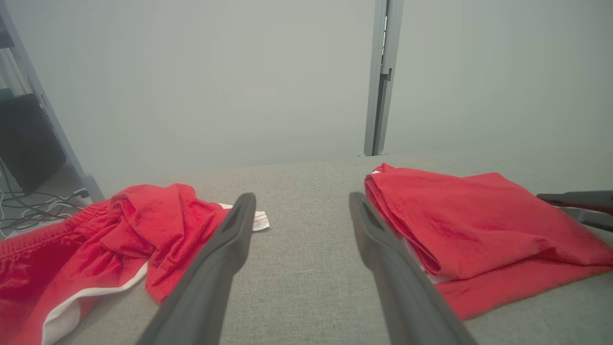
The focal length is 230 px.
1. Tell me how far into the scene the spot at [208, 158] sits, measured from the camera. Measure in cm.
~76.4 centimetres.
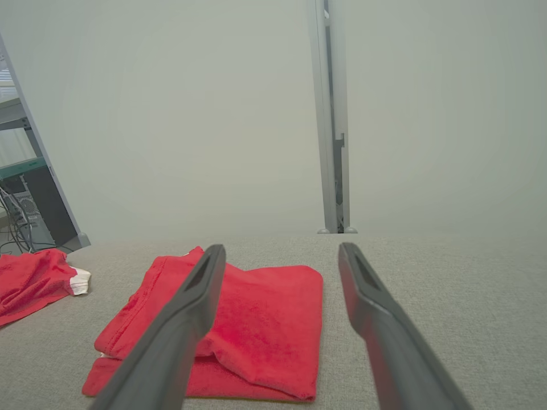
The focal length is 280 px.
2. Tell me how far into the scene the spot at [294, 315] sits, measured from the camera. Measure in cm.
~25.3 centimetres.
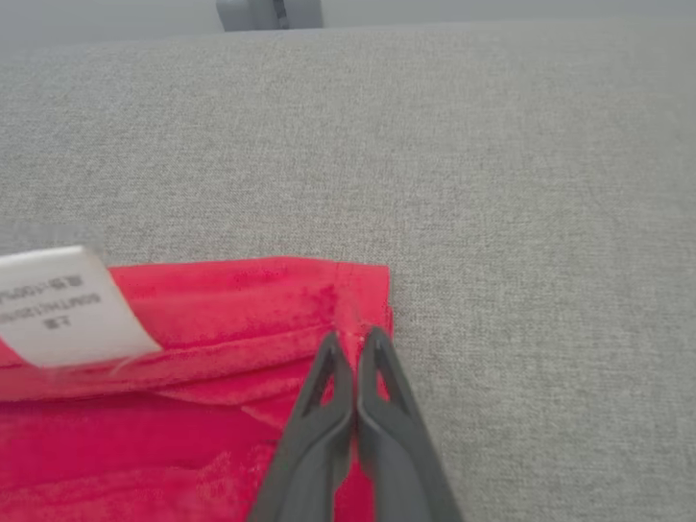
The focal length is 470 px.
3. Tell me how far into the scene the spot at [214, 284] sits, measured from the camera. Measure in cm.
~15.1 centimetres.
